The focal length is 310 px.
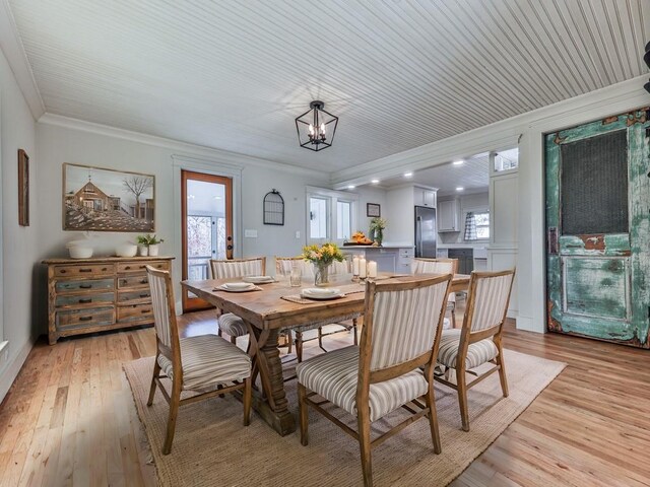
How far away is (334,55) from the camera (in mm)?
2430

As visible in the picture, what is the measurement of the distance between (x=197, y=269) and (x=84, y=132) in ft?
7.45

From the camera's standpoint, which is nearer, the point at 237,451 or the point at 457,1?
the point at 237,451

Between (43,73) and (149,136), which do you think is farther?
(149,136)

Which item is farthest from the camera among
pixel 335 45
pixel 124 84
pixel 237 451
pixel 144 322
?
pixel 144 322

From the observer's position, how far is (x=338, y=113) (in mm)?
3510

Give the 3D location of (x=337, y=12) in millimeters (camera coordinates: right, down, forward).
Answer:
(83, -1511, 2002)

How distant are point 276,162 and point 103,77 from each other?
3020 mm

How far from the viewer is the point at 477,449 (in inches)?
59.6

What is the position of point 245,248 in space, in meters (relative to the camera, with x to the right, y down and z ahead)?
(-1.36, 0.08, 5.22)

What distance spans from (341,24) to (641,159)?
3.09 meters

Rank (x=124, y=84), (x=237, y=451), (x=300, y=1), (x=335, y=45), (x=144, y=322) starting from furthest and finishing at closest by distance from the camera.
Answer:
1. (x=144, y=322)
2. (x=124, y=84)
3. (x=335, y=45)
4. (x=300, y=1)
5. (x=237, y=451)

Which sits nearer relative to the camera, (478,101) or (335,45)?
(335,45)

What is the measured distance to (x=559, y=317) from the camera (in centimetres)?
344

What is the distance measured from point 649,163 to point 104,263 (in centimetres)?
572

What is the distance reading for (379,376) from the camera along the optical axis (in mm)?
1267

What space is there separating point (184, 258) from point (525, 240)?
4619 mm

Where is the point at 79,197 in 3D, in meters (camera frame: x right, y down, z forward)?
(-3.01, -0.57, 3.75)

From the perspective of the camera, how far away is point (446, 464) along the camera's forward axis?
142cm

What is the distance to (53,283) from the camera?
3.23 meters

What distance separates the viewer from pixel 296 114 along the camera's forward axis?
3.52 m

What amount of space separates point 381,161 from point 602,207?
3.13 metres

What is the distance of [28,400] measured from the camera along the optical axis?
2023 millimetres
